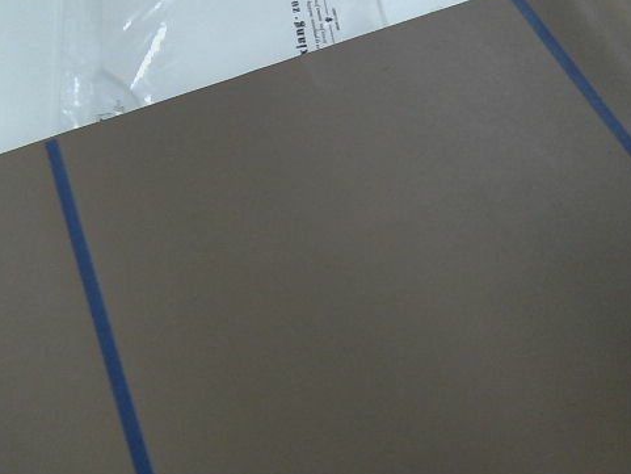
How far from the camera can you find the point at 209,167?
0.455 meters

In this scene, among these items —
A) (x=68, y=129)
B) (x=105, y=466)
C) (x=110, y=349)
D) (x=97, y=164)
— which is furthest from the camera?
(x=68, y=129)

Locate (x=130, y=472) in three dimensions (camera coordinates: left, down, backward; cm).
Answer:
(11.2, 14.2, -36.3)

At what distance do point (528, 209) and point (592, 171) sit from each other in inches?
2.35

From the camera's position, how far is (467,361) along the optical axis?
0.392 m

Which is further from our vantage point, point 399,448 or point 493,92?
point 493,92

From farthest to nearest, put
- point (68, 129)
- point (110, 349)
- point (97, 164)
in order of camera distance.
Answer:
point (68, 129), point (97, 164), point (110, 349)

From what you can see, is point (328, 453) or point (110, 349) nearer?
point (328, 453)

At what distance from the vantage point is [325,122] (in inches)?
18.59

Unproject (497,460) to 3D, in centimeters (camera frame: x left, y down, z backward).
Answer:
(-10.9, 13.3, -36.6)

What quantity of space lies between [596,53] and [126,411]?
44.6 cm

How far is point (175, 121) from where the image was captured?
18.68 inches

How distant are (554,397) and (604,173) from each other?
17.2 cm

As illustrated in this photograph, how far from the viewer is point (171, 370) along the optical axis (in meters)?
0.389

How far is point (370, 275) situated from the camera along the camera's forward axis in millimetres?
418

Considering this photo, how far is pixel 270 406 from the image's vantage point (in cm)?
38.0

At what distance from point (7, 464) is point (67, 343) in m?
0.080

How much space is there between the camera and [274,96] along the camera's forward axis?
483mm

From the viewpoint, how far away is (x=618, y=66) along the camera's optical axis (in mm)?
494

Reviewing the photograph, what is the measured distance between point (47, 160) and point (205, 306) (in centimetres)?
17.4

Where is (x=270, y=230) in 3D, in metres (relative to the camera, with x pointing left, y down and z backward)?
(0.032, -0.005, -0.432)

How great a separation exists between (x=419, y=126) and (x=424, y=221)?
0.265 ft
